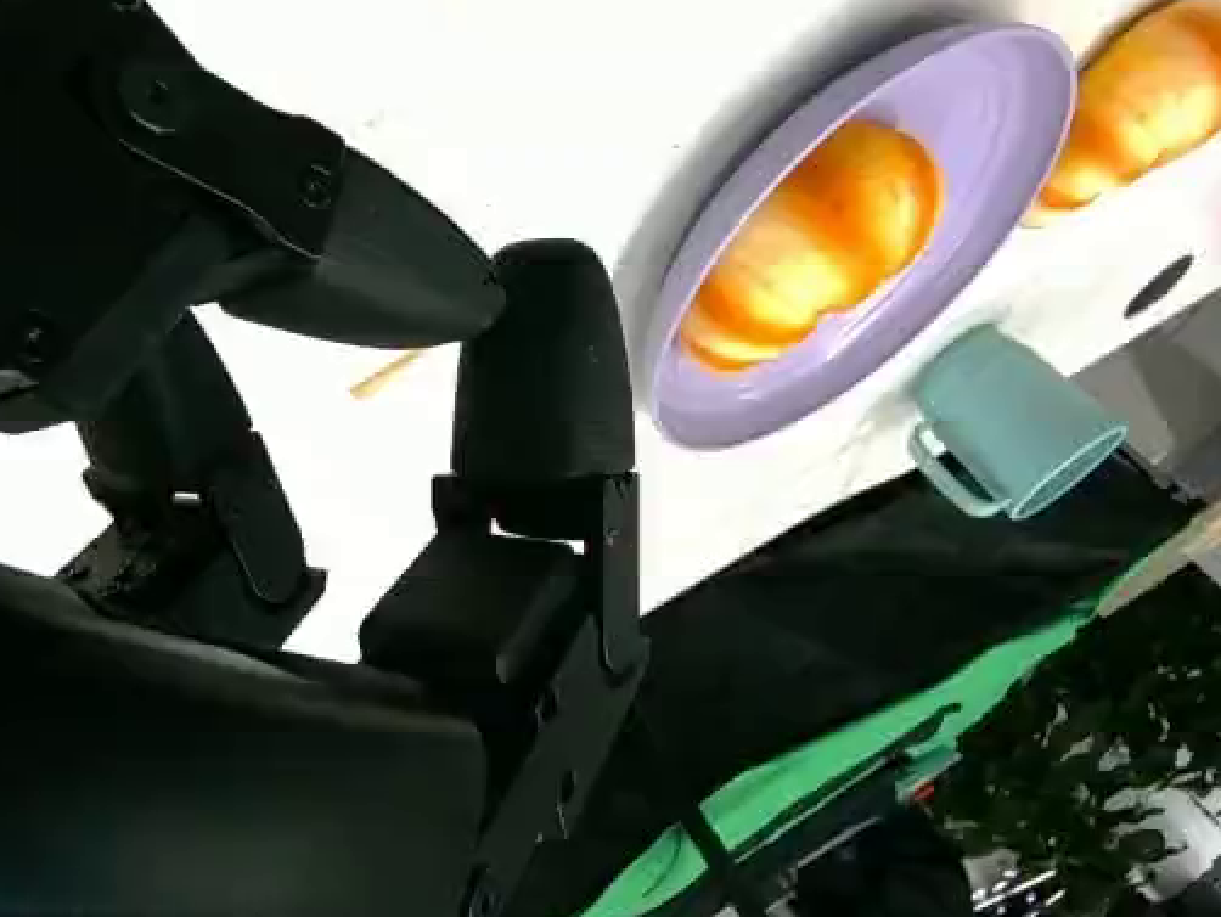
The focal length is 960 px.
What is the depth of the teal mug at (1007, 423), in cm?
53.3
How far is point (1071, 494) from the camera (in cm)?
110.3
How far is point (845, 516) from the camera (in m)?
1.117
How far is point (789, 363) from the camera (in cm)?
42.9
